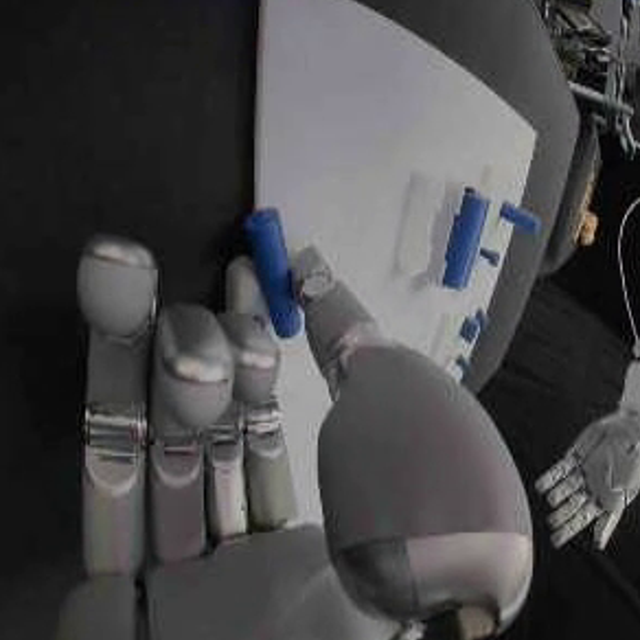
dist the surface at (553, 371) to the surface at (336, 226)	75.6 inches.
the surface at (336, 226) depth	6.0 inches.
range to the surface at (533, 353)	61.8 inches.
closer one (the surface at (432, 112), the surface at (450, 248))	The surface at (432, 112).
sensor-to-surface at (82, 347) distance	3.6 inches.
